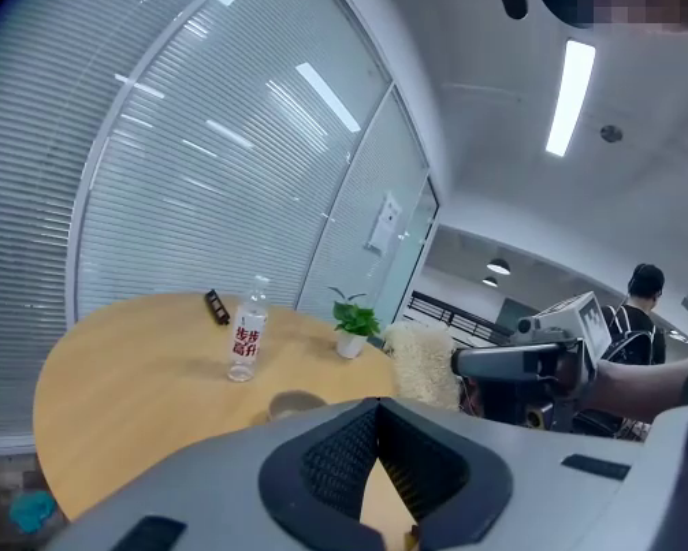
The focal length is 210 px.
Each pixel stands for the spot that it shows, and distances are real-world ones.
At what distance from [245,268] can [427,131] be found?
1880 millimetres

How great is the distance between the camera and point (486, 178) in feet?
7.751

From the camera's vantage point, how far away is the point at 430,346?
16.4 cm

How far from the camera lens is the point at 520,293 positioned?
309.7 centimetres

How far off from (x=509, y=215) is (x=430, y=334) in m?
2.986

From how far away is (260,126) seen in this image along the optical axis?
0.751m

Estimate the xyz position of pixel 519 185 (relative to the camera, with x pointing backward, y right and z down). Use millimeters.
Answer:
(-2121, 2310, -1306)

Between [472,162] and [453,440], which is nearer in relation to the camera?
[453,440]

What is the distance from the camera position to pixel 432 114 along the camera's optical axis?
1.585m

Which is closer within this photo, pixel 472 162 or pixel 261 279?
pixel 261 279

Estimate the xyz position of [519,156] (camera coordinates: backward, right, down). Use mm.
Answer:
(-1953, 2199, -1641)

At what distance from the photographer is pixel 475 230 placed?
7.790 ft

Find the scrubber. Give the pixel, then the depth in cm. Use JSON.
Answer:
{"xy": [420, 365], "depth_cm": 15.8}

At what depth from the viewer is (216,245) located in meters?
0.786

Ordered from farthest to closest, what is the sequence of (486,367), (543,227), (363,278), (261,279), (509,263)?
(509,263), (543,227), (363,278), (261,279), (486,367)

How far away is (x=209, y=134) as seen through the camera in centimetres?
63.0

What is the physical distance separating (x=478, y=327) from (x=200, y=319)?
3.123 m

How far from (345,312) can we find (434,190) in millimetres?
2220

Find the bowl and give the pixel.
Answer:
(297,406)
